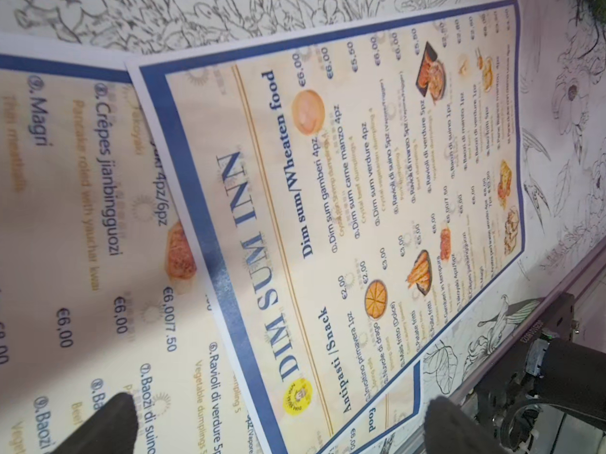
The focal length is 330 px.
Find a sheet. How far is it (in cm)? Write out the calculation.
Location: (339, 144)
Endpoints: (323, 33), (381, 393)
Span in the image = sqrt((381 - 323)**2 + (393 - 33)**2) = 365 px
Real span ~ 20.0 cm
Distance from the camera = focal length * real span / span in the image = 330 * 20.0 / 365 = 18.1 cm
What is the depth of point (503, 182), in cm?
27.5
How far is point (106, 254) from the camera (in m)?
0.118
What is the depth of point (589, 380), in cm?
29.0
